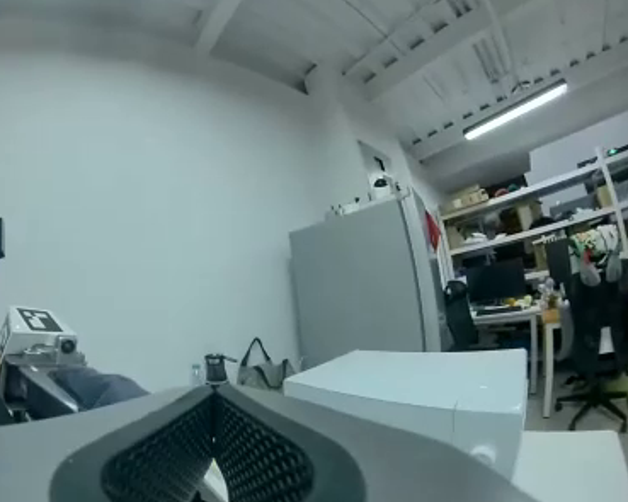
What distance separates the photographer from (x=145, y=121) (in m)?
0.946

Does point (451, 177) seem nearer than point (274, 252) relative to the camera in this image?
No

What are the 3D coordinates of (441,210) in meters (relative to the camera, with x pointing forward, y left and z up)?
(3.207, -1.557, 0.484)

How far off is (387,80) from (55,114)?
7.891 feet

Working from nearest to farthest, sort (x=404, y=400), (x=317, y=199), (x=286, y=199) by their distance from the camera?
1. (x=404, y=400)
2. (x=286, y=199)
3. (x=317, y=199)

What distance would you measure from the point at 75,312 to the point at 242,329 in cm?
68.8

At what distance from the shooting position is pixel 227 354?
39.08 inches

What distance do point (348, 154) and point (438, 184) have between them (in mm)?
2573

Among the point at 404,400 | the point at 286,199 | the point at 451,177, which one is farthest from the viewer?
the point at 451,177

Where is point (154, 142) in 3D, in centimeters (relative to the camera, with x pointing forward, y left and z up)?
(95.8, 68.4, 51.2)

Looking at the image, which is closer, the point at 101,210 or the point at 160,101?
the point at 101,210

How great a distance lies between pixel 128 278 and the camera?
0.767m

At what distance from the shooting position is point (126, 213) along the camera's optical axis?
0.810 m

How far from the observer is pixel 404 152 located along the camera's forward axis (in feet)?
10.620

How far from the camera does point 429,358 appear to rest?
62.7 cm

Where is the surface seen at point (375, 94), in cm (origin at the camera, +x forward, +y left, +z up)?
(220.0, -60.9, 135.7)

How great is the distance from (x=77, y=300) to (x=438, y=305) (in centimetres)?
126.1

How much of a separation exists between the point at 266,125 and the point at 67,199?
1225mm

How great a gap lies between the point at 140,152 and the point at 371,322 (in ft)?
3.884

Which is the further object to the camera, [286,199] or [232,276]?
[286,199]

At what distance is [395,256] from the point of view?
968mm

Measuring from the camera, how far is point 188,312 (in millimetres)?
913

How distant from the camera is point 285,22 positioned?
1.444m
